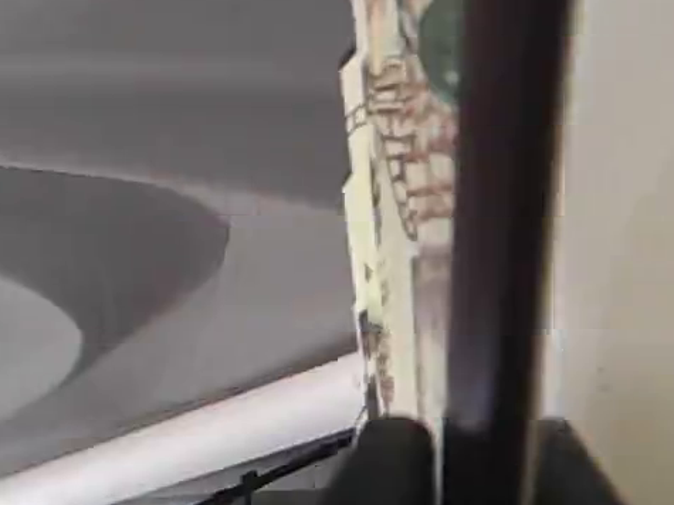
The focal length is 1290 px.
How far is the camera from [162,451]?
596 mm

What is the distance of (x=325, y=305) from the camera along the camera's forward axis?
7.900 ft

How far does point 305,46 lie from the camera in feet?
5.765

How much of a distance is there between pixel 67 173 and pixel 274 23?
414mm

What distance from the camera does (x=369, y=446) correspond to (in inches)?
4.27

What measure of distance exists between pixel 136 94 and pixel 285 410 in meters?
1.235

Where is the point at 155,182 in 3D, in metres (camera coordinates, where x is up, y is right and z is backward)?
(0.106, -0.271, -1.973)

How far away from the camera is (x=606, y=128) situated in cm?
41.4

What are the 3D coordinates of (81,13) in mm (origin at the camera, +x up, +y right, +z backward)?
(297, -314, -1633)

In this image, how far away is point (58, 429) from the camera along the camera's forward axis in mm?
2585

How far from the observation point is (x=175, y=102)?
1.822 m

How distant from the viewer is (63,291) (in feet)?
7.142

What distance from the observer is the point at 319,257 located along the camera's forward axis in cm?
225.4

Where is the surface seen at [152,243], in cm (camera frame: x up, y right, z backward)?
(1.6, -29.4, -211.7)
